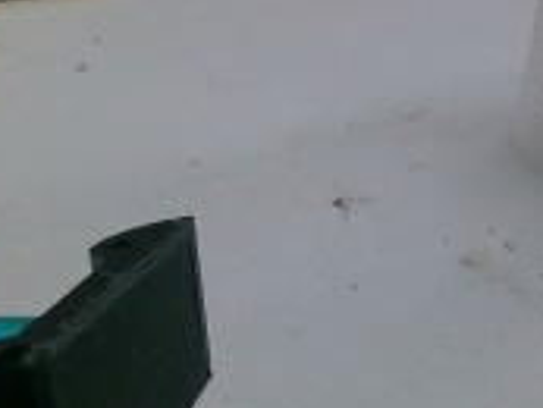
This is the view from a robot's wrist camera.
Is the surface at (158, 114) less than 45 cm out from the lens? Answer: Yes
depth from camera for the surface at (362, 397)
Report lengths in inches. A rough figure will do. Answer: 6 in
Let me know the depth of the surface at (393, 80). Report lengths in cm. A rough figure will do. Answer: 33 cm
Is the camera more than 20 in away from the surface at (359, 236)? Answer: No
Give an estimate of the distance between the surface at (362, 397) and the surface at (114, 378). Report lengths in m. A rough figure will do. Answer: 0.10 m
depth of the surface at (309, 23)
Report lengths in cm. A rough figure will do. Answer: 39 cm
